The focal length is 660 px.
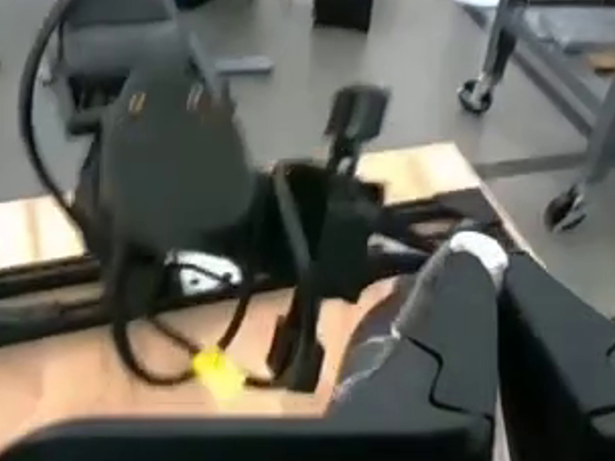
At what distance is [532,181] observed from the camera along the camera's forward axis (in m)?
2.00

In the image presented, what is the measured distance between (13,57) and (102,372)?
6.828ft

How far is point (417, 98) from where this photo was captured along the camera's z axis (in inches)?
92.31

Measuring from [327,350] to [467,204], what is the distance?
262mm

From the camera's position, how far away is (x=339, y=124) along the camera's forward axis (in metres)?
0.38

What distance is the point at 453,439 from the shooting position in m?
0.04

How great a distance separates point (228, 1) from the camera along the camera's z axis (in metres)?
2.83

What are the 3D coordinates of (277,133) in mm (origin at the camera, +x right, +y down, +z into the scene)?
(-90, -320, 2175)

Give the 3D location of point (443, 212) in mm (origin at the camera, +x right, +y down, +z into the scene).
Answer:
(159, -21, 749)

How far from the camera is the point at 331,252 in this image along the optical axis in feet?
1.20

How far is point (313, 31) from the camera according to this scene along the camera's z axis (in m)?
2.68

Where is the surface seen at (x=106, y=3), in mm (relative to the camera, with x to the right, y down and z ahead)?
(-108, -125, 375)

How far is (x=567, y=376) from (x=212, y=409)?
0.54 m

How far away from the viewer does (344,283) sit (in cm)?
38.0

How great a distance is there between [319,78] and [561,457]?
7.953 ft

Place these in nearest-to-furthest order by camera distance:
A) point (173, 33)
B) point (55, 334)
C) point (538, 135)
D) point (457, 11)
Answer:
point (173, 33) → point (55, 334) → point (538, 135) → point (457, 11)

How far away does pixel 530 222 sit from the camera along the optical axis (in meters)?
1.85

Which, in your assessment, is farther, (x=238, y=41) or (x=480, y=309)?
(x=238, y=41)

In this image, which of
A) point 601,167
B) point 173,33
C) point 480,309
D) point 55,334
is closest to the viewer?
point 480,309

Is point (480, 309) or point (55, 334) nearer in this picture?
point (480, 309)

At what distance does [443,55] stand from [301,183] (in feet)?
7.89

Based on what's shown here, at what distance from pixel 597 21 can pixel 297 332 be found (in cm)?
189.2
